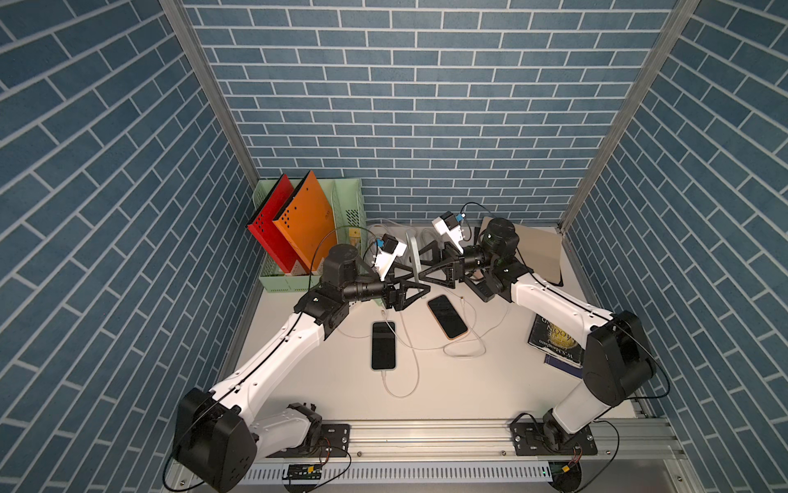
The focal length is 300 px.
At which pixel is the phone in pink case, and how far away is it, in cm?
(451, 323), 95.2 cm
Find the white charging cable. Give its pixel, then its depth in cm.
(479, 334), 93.8 cm
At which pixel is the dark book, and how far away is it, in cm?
(565, 349), 88.0 cm
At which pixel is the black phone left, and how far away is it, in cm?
(383, 337), 91.6 cm
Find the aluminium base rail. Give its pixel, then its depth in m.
(371, 441), 0.767 m
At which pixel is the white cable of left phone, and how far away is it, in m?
(414, 351), 0.905 m
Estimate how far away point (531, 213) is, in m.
1.234
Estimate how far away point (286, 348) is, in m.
0.485
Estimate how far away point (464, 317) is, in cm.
97.6
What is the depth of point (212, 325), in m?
0.864
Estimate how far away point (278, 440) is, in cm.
55.3
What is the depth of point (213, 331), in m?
0.861
